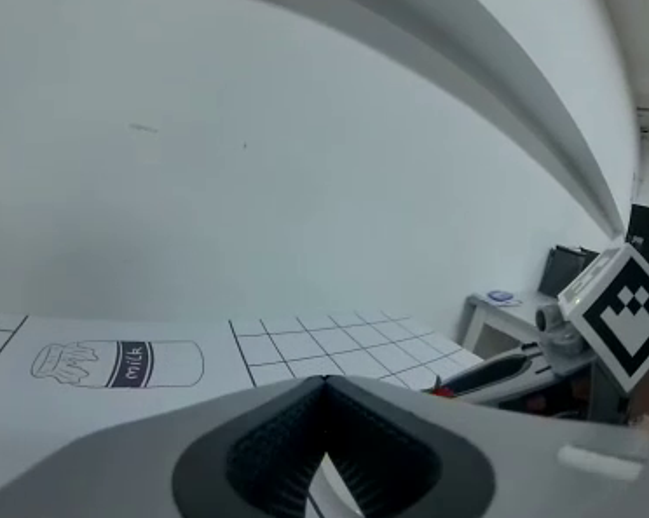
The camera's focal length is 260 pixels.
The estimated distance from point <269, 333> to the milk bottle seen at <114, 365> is 22 centimeters.
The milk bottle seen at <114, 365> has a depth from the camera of 24 centimeters.
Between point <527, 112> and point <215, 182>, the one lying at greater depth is point <527, 112>.
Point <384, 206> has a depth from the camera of 58 centimeters.
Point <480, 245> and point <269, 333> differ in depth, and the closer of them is point <269, 333>.
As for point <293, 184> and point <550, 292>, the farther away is point <550, 292>.
